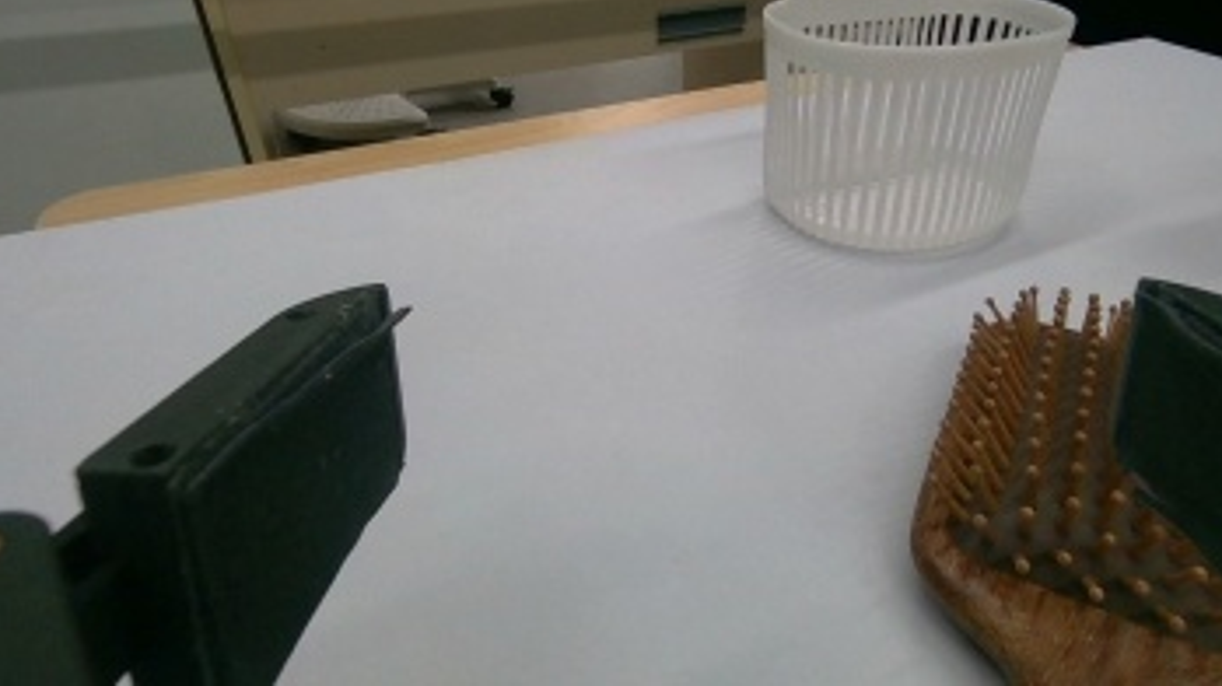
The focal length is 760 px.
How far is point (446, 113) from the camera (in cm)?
209.0
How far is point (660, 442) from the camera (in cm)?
23.9
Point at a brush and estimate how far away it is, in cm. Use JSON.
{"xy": [1069, 579], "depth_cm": 17.4}
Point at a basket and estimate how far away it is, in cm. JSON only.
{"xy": [908, 71], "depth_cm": 28.6}
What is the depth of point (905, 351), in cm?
27.8
